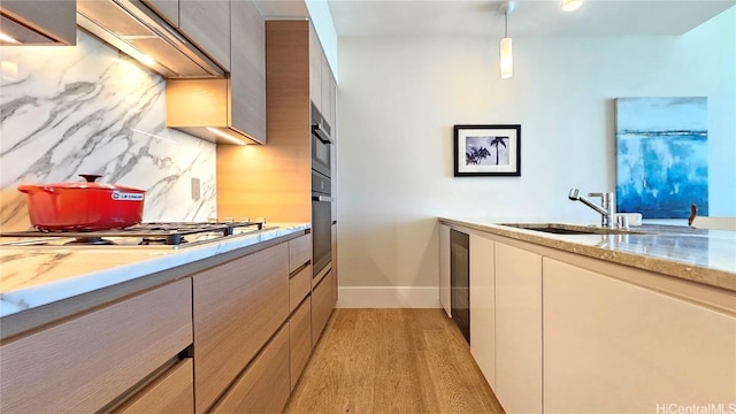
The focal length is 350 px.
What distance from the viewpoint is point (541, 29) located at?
3.15 meters

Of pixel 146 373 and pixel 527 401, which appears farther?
pixel 527 401

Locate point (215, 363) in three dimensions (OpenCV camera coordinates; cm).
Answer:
(-38, 39, 87)

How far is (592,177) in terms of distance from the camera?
10.7ft

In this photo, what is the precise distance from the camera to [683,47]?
327cm

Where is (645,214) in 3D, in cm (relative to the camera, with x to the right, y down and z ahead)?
(254, 7, 322)

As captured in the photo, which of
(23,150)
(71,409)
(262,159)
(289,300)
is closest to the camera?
(71,409)

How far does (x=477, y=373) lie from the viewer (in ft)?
6.43

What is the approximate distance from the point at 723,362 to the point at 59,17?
1.33 metres

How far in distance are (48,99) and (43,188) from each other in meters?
0.32

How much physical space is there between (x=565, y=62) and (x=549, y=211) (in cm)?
140

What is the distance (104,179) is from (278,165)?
929mm

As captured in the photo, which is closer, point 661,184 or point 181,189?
point 181,189

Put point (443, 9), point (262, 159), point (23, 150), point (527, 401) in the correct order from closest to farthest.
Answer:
point (23, 150) → point (527, 401) → point (262, 159) → point (443, 9)

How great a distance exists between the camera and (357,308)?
10.8 ft

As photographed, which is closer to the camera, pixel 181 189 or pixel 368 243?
pixel 181 189

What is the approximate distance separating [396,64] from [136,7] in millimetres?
2639

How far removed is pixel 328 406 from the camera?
1.67 metres

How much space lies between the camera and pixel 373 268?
10.9ft

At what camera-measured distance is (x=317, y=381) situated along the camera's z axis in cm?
190

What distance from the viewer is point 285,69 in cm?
207

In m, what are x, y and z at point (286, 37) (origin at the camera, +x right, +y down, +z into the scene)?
(-0.47, -0.99, 2.06)

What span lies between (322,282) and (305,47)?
150 cm
